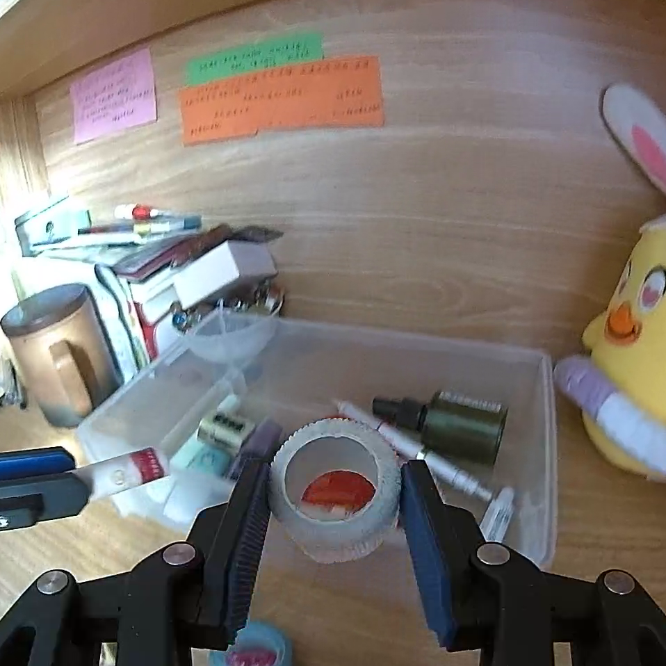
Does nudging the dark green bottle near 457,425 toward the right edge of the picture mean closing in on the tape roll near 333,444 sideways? no
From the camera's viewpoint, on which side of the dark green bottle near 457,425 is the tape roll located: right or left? left
